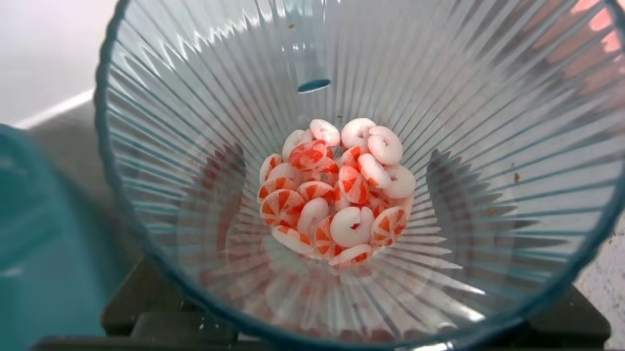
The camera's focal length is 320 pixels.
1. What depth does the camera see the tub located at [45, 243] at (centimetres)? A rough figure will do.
about 24 cm
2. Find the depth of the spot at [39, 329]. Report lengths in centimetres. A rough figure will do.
about 23 cm
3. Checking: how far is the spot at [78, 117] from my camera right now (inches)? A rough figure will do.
about 11 in
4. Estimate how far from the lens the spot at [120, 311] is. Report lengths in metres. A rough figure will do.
about 0.06 m
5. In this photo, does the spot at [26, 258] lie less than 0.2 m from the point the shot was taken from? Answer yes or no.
no
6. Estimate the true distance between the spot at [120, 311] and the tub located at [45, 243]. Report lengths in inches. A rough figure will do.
about 10 in
